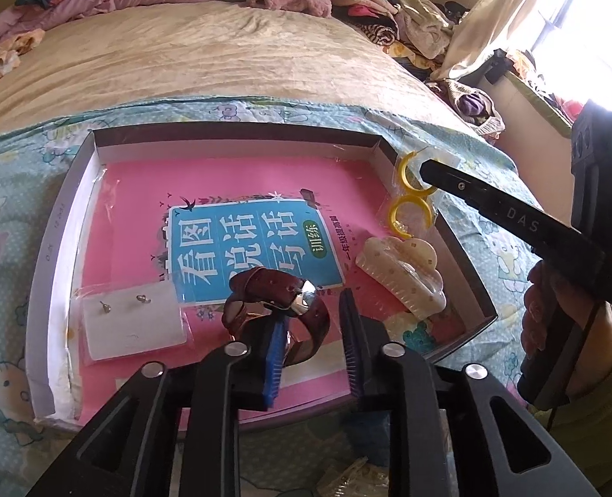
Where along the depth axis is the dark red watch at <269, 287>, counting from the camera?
roughly 101 millimeters
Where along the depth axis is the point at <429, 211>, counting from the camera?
roughly 196 millimeters
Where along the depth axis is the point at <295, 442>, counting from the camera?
roughly 128 millimeters
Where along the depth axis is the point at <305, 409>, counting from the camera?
roughly 113 millimeters
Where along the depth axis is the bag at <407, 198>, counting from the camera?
roughly 198 millimeters
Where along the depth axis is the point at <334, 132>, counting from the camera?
roughly 264 millimeters
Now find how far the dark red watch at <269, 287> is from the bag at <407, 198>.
roughly 143 millimeters
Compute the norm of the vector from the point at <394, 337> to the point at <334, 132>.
roughly 203 millimeters
